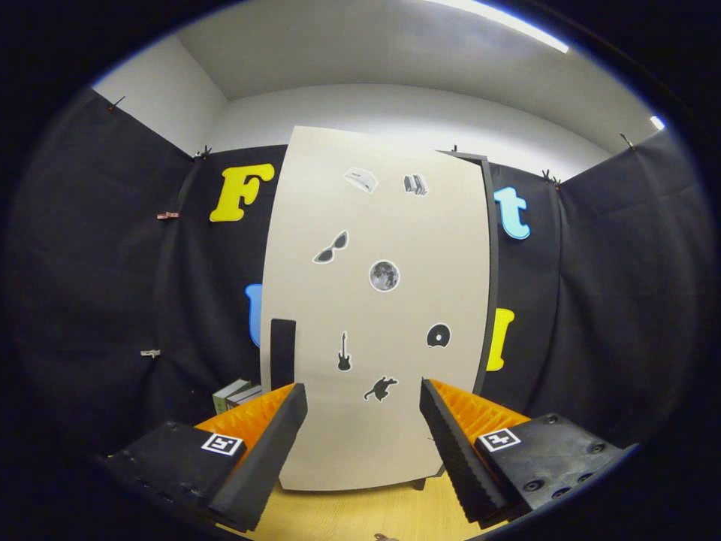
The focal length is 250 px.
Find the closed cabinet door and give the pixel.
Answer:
[379, 300]

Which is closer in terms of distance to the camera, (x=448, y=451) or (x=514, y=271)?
(x=448, y=451)

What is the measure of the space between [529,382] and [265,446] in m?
1.220

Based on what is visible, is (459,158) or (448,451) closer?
(448,451)

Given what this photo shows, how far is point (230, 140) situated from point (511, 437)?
1571 mm

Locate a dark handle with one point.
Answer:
(282,352)

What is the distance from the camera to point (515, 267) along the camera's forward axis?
0.904 meters

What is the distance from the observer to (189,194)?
943mm

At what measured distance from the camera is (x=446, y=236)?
383mm

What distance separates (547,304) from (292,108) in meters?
1.744

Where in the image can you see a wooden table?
(357, 515)

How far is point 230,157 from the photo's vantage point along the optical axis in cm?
98.5

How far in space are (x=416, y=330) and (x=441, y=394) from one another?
0.231m

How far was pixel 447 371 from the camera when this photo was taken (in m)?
0.352

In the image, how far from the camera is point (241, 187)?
3.112 feet

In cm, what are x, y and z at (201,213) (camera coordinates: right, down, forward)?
(-73.3, -30.9, 94.3)

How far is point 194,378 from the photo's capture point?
2.650 feet

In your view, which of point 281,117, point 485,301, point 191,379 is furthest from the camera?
point 281,117

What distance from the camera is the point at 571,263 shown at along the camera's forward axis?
827 mm

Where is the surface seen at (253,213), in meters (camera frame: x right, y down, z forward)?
(-0.441, -0.272, 0.927)
